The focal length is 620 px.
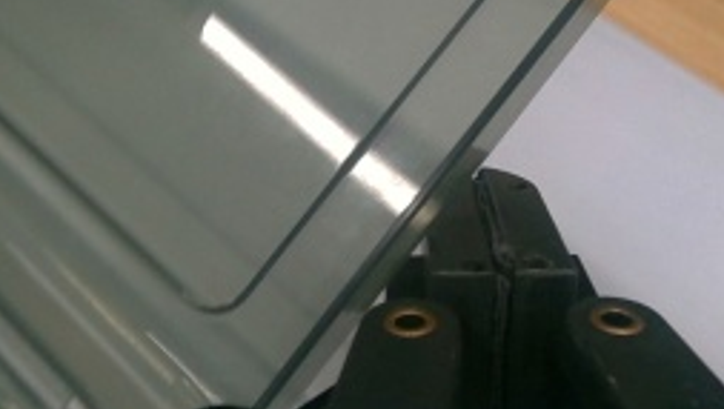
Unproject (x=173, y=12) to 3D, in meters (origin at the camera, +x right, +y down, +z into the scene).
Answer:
(-0.053, -0.054, 0.179)

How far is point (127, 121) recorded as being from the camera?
16.3 centimetres

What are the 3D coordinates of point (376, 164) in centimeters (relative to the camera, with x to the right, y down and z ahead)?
(0.4, -1.0, 14.7)

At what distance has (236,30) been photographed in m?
0.175

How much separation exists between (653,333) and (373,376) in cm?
3.1

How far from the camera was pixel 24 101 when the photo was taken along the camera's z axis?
0.544 ft

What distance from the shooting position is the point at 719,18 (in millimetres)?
216

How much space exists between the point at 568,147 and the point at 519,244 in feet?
0.268

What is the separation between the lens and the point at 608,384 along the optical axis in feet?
0.197

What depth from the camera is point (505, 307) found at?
0.081 m

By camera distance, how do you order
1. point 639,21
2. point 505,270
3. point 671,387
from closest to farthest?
point 671,387
point 505,270
point 639,21

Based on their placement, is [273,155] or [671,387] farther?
[273,155]

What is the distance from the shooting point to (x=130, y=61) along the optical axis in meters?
0.171

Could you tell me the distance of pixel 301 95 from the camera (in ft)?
0.538

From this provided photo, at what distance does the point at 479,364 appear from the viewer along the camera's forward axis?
0.081 m

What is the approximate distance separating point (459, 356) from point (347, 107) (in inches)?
4.14

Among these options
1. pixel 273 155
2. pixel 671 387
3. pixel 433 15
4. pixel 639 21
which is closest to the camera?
pixel 671 387

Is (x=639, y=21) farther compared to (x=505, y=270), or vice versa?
(x=639, y=21)

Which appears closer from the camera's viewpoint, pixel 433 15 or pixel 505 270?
pixel 505 270

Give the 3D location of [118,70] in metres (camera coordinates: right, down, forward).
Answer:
(-0.064, -0.036, 0.170)

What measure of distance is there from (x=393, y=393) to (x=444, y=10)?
14.5 centimetres

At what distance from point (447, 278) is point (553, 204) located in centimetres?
7.9
